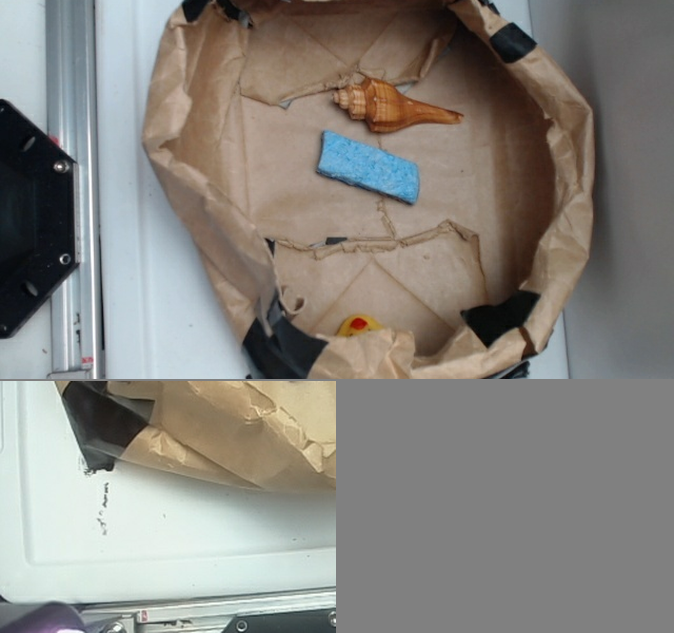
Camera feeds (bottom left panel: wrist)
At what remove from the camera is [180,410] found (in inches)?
8.47

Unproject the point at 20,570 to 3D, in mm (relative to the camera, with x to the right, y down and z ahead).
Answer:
(-108, 46, 329)

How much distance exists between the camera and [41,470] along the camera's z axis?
328 millimetres

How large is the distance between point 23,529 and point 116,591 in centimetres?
8.4

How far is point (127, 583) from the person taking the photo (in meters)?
0.313

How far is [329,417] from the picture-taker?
0.274 metres

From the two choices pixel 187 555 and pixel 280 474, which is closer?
pixel 280 474

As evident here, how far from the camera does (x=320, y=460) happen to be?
186mm

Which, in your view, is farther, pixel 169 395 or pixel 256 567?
pixel 256 567

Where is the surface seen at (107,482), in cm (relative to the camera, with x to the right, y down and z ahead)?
(-4.4, -1.8, 31.8)

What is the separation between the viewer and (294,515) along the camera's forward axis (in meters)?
0.291

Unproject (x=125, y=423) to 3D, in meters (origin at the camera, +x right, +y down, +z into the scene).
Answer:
(-0.026, -0.049, 0.253)

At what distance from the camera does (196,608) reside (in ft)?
1.016

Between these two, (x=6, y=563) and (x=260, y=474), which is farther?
(x=6, y=563)

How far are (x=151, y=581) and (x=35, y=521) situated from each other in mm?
98

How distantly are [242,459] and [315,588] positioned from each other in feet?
0.423

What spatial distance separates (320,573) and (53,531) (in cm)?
19.7

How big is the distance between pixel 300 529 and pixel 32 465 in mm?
204

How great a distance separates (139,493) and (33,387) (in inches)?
4.55

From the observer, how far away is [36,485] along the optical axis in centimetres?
32.8

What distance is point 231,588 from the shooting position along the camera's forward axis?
29.9 centimetres
